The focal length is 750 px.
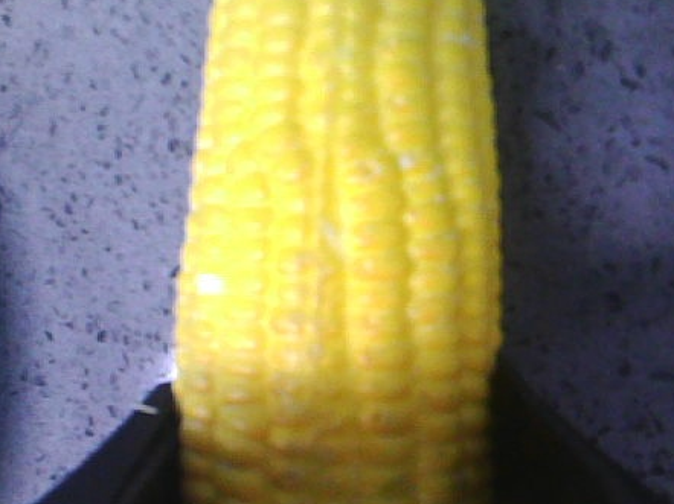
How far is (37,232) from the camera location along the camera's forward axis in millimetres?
163

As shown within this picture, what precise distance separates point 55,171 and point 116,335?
0.124 feet

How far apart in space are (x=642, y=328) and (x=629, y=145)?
0.031m

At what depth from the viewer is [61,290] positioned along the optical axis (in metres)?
0.162

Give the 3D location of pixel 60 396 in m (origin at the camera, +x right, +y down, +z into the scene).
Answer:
(-0.060, 0.031, 0.163)

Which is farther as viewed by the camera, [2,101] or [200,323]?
[2,101]

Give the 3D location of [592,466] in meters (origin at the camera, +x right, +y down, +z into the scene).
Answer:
(0.027, 0.023, 0.082)

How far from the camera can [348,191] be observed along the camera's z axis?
0.299 feet

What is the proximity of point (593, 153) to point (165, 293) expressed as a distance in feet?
0.286

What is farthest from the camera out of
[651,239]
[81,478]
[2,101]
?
[2,101]

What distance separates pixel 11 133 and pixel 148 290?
0.047 metres

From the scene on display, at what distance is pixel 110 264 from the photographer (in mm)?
158

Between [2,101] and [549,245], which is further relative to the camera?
[2,101]

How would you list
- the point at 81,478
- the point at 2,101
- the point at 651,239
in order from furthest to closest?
the point at 2,101, the point at 651,239, the point at 81,478

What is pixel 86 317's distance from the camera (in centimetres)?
16.0

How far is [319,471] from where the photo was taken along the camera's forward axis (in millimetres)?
88

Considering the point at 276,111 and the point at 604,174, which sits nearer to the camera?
the point at 276,111

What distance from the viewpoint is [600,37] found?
5.12 inches

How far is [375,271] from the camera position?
0.090 meters

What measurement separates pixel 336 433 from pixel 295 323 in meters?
0.013

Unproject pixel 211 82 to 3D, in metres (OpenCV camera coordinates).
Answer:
(-0.018, -0.024, 0.104)

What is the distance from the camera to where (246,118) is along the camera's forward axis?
0.096 m
